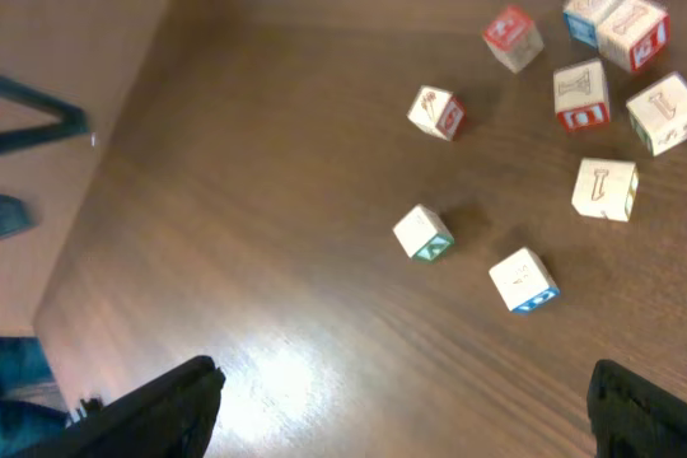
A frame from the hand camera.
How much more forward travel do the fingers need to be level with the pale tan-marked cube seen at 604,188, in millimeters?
166 millimeters
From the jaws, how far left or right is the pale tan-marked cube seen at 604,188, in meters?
right by 0.122 meters
